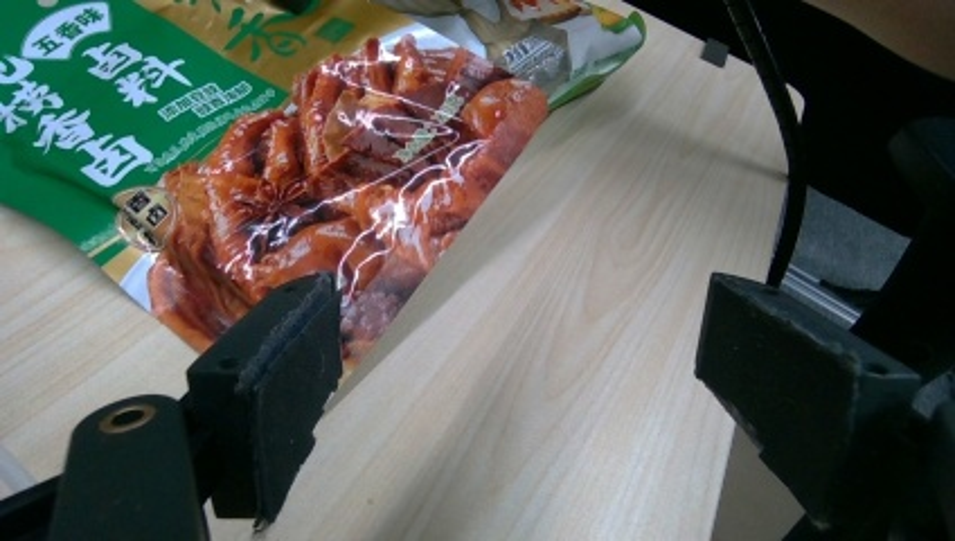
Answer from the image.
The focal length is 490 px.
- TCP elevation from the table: 2.8 inches
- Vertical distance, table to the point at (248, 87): 1.0 inches
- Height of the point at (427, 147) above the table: 1.4 inches
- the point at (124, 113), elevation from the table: 0.7 inches
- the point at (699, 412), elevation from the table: 0.0 inches
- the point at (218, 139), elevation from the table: 0.8 inches
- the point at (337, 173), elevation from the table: 1.0 inches
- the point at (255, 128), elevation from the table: 0.9 inches
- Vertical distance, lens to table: 6.3 inches
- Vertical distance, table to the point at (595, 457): 0.0 inches
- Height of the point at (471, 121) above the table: 1.7 inches
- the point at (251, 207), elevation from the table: 0.7 inches
